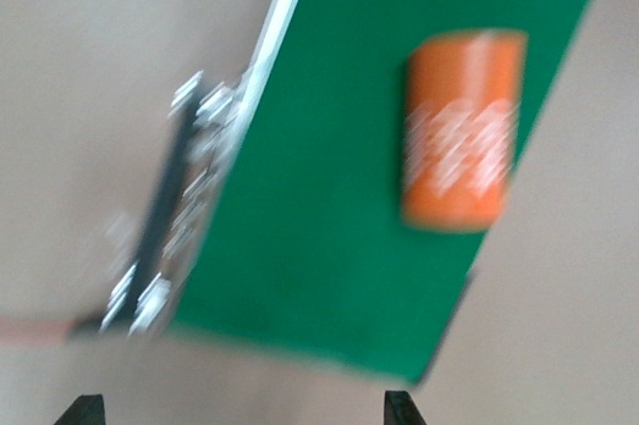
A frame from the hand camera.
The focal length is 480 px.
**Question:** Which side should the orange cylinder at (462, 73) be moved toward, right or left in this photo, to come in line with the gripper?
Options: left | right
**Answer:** left

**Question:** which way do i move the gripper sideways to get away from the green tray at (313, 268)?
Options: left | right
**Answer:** left

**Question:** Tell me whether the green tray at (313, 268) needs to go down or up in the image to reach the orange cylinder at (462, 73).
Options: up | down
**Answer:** up

